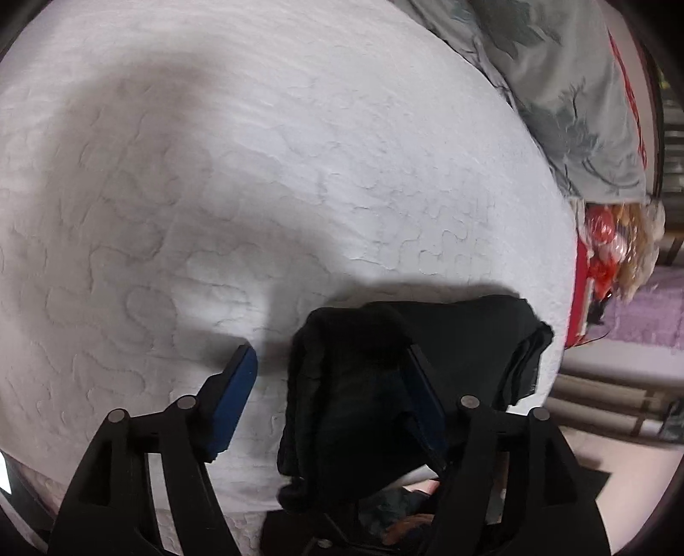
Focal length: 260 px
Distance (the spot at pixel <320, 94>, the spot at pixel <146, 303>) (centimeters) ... 13
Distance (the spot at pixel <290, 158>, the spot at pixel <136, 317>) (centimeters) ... 9
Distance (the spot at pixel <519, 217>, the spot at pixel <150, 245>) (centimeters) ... 32
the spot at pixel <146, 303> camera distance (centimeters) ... 8
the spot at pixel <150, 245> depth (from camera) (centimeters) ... 8
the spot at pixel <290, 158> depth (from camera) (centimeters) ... 11
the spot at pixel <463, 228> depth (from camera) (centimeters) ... 17
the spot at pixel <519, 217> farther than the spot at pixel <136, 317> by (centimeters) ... 15
